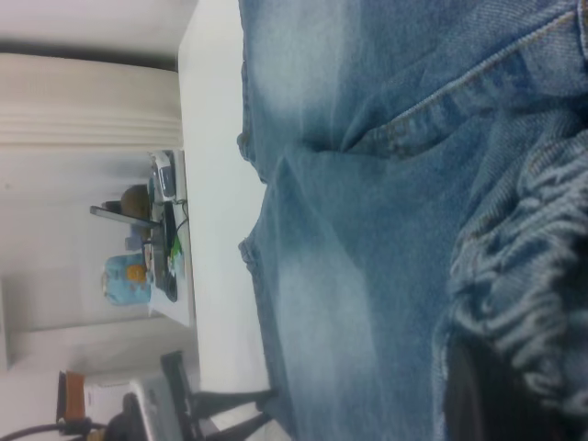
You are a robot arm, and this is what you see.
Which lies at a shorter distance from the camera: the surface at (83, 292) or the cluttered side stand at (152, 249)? The cluttered side stand at (152, 249).
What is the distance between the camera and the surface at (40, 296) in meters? Approx. 2.94 m.
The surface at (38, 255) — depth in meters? Approx. 2.91 m.
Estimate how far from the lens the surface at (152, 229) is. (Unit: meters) Approx. 2.29 m.
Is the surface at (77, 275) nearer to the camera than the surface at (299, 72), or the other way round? The surface at (299, 72).
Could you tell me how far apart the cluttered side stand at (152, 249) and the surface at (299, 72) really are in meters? Approx. 2.00 m.
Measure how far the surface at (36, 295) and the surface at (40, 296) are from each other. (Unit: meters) Approx. 0.02 m.
